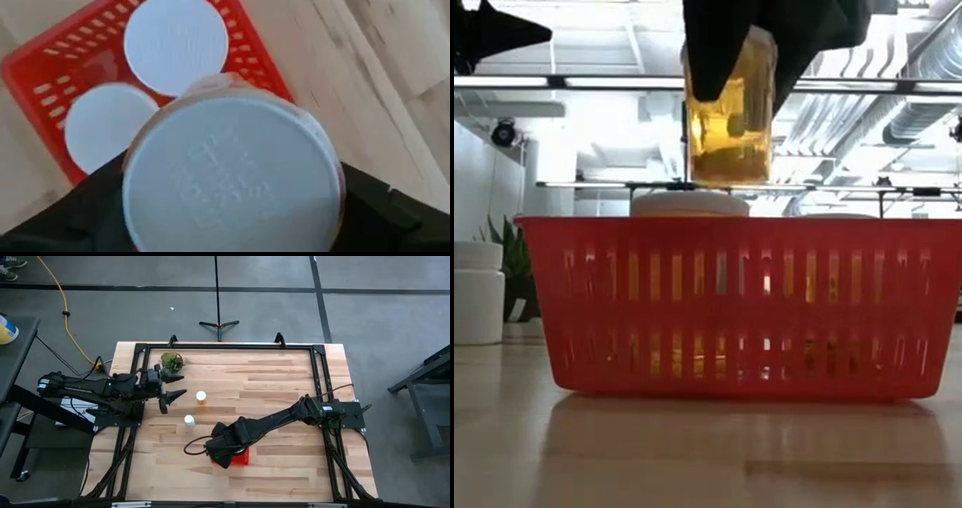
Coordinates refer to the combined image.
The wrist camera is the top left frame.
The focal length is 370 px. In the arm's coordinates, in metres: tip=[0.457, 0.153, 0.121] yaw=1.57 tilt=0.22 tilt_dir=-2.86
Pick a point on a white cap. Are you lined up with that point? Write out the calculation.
White cap: at (230, 196)
Where the gripper would land: (226, 157)
Error right in the picture ≈ -0.001 m
Error up in the picture ≈ 0.003 m
Picture right, in the arm's axes = (cos(yaw), sin(yaw)) = (cos(1.57), sin(1.57)) = (0.001, 1.000)
Picture up, in the arm's axes = (-sin(yaw), cos(yaw)) = (-1.000, 0.001)
Move = error right × picture right + error up × picture up = -0.001 × (0.001, 1.000) + 0.003 × (-1.000, 0.001) = (-0.003, -0.001) m
Goal = tip + move = (0.457, 0.153) + (-0.003, -0.001) = (0.454, 0.152) m
Length of the move = √((-0.003)² + (-0.001)²) = 0.003 m
Lined up (within 0.02 m)? 0.003 < 0.02, so yes
